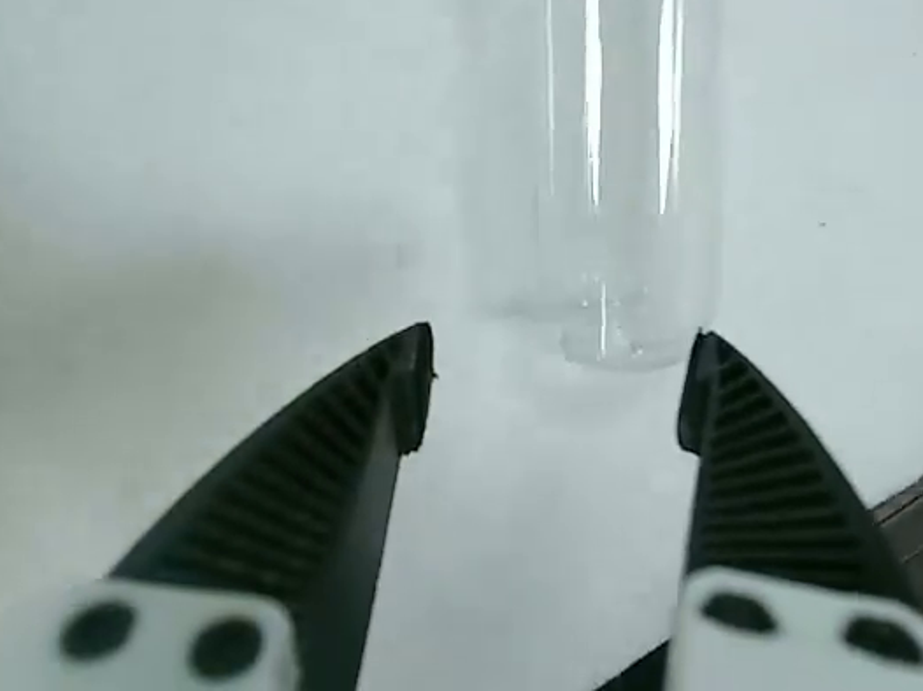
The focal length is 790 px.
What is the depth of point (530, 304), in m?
0.21
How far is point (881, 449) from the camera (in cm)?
23.7
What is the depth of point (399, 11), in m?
0.19
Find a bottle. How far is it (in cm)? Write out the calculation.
Pixel: (588, 14)
Opposite edges: (465, 109), (716, 109)
Size in pixels = 716 − 465 = 251 px
True size ≈ 6.6 cm
Depth = focal length × true size ÷ size in pixels = 790 × 6.6 ÷ 251 = 20.8 cm
